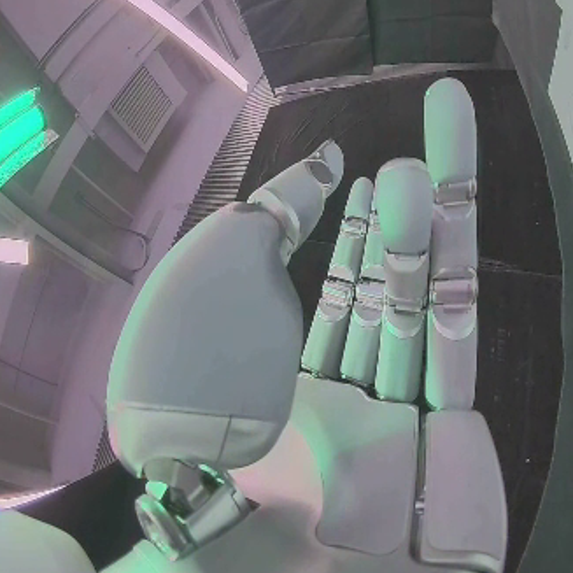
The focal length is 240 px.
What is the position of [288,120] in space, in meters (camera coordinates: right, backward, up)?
(0.007, -1.144, 0.713)

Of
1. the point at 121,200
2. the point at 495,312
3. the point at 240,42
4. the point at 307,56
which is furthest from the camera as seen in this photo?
the point at 240,42

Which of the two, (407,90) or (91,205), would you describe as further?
(91,205)

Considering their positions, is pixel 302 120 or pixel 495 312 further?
pixel 302 120

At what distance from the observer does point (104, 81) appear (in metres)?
0.938

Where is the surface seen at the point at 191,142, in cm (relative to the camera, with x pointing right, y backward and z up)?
(-73.4, -158.8, 85.8)

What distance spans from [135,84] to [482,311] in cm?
202.9

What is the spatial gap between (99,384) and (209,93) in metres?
1.937

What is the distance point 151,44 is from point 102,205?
2.997ft

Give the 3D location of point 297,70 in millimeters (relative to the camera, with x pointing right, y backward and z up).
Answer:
(55, -1086, 949)

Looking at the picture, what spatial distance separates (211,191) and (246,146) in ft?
0.955

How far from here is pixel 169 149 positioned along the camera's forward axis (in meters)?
1.486

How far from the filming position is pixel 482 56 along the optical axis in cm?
67.5

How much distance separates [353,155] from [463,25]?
0.770m

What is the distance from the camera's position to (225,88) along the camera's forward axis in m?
1.692

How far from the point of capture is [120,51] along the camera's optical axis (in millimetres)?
947

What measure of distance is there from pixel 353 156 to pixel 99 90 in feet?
4.821

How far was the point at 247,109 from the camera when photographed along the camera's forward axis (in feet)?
4.567

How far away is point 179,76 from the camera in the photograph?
1387 mm

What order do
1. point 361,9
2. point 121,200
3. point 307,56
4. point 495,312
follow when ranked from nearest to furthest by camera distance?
1. point 495,312
2. point 361,9
3. point 307,56
4. point 121,200

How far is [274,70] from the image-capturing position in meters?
1.118

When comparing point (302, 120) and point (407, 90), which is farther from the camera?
point (302, 120)

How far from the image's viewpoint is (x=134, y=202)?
1381mm
